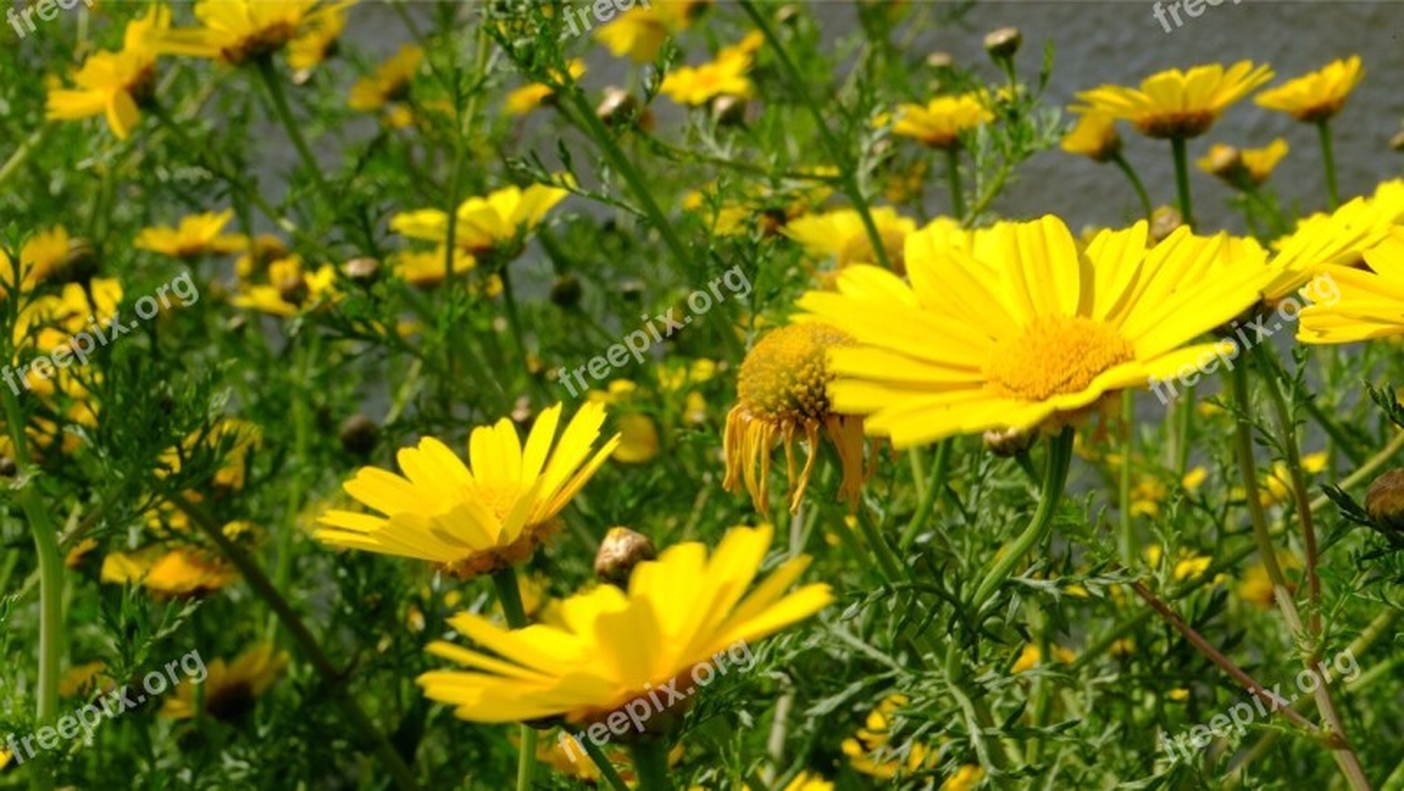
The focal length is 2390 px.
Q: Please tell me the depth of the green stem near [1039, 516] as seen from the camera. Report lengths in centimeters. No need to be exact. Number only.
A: 28
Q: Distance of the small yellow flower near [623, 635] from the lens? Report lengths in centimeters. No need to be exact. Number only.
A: 24
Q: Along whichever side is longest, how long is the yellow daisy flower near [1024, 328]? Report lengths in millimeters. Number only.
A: 52
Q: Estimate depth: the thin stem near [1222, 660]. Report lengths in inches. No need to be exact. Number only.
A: 12
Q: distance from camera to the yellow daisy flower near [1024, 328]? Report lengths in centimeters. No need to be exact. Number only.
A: 28
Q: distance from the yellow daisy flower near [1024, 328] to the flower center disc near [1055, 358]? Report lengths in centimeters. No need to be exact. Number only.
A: 1
